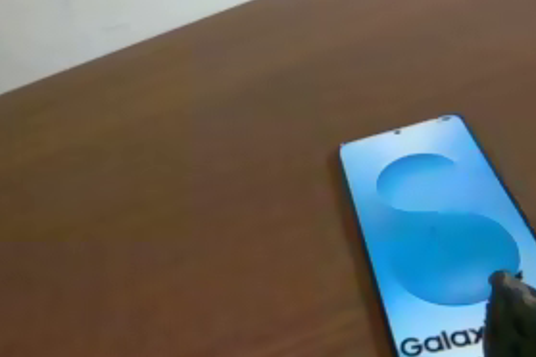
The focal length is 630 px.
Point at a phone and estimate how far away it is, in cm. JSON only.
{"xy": [442, 219], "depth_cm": 30.5}
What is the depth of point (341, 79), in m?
0.447
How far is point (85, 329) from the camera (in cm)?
33.1
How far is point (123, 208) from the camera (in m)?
0.410
